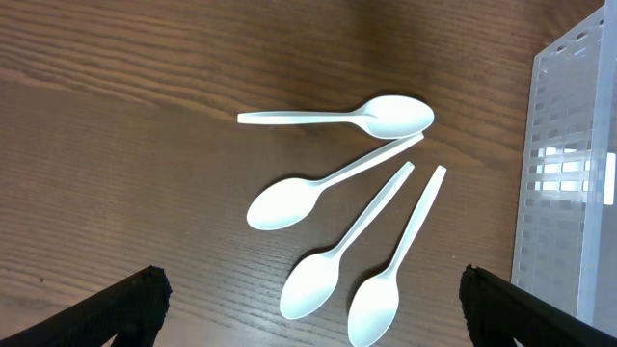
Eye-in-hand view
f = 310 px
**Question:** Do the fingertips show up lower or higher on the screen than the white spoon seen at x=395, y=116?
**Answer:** Lower.

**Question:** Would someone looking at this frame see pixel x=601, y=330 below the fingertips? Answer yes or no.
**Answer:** Yes.

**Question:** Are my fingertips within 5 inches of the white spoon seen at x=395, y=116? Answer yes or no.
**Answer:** No.

